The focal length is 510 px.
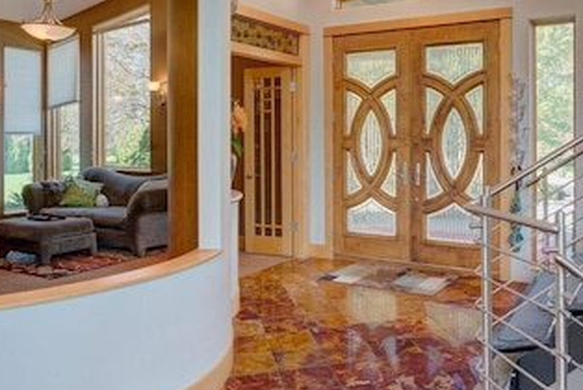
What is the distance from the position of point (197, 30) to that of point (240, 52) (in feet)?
6.01

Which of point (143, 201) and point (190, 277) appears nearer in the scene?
point (190, 277)

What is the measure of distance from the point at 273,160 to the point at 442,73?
223 cm

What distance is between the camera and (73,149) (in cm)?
881

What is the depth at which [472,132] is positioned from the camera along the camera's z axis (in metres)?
4.79

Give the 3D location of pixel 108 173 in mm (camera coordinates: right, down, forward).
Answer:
(-2460, -349, 7446)

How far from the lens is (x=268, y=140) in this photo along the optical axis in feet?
20.0

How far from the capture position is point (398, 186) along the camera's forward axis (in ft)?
17.6

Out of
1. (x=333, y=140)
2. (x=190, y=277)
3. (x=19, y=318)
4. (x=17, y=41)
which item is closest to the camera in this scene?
(x=19, y=318)

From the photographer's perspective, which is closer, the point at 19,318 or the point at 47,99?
the point at 19,318

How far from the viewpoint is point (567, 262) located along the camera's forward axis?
6.38 ft

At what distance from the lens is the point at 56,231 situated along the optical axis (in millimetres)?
5811

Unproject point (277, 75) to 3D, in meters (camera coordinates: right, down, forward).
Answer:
(-0.14, -1.42, 5.90)

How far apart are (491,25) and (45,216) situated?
5.44m

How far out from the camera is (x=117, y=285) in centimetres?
250

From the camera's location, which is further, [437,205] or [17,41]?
[17,41]

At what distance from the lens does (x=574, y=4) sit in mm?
3998

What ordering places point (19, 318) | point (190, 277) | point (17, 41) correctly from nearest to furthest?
point (19, 318) < point (190, 277) < point (17, 41)

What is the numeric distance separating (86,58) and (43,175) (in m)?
2.19

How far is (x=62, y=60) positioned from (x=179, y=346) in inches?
297

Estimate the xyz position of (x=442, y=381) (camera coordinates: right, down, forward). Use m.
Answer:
(0.89, 1.06, 3.01)

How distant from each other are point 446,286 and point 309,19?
10.7 feet

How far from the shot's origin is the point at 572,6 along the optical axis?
158 inches
